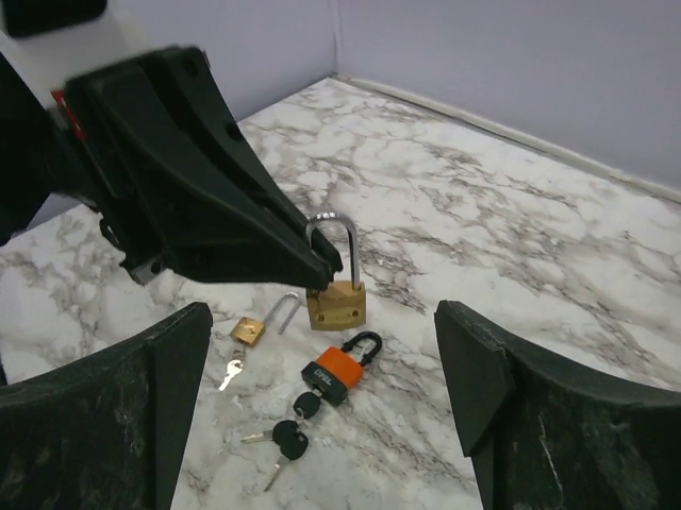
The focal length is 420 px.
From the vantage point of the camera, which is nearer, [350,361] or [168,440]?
[168,440]

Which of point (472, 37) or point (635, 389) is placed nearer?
point (635, 389)

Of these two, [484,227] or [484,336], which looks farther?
[484,227]

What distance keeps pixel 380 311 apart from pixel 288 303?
10.5 cm

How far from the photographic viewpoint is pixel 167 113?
174mm

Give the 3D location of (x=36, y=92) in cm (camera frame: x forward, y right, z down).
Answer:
(16.3, -12.1, -6.5)

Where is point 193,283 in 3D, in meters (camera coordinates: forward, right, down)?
(0.520, -0.186, 0.033)

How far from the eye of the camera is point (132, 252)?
0.663ft

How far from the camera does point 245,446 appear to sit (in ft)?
1.219

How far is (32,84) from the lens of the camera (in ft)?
0.531

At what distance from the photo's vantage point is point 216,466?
36.2 cm

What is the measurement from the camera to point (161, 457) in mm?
104

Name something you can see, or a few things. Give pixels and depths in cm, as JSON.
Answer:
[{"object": "orange padlock", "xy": [338, 374], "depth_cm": 38.4}, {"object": "silver key", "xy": [231, 372], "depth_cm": 42.6}, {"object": "small brass padlock", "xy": [247, 330], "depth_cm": 44.5}]

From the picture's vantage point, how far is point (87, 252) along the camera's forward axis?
1.932 ft

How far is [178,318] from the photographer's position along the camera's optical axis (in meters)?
0.123

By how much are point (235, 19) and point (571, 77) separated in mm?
554

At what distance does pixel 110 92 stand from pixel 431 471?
338mm
